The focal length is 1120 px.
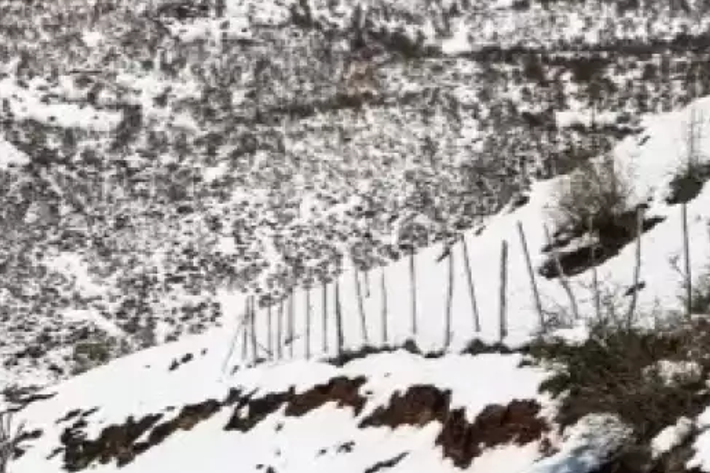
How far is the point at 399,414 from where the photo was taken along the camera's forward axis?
64.4 feet

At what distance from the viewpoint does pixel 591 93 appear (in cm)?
7045

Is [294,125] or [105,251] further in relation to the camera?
[294,125]

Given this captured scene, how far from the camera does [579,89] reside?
237ft

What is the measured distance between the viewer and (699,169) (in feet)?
75.3

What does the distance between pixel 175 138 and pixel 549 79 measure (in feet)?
81.0

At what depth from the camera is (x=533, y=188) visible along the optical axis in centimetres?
3115

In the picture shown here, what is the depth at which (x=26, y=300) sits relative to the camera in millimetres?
51169

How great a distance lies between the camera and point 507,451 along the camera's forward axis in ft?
51.7

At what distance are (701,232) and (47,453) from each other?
66.9 feet

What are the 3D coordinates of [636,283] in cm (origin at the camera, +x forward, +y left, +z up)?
(1788, -454, -76)

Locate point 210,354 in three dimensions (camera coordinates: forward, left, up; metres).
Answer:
(35.23, 4.56, -3.74)

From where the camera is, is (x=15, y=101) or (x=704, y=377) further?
(x=15, y=101)

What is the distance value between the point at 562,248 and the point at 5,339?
30685mm

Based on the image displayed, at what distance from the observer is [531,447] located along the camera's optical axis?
15.4 metres

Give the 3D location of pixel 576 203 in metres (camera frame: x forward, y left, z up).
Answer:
(24.30, -4.83, 0.71)

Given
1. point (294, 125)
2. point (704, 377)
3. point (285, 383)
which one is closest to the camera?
point (704, 377)

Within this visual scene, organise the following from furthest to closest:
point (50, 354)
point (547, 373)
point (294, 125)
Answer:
point (294, 125)
point (50, 354)
point (547, 373)

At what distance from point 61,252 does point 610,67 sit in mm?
39063

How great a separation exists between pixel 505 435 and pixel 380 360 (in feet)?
24.2

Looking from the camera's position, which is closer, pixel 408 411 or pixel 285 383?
pixel 408 411

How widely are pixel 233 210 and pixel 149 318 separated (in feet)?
34.8

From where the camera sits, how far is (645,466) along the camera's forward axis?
1208 centimetres
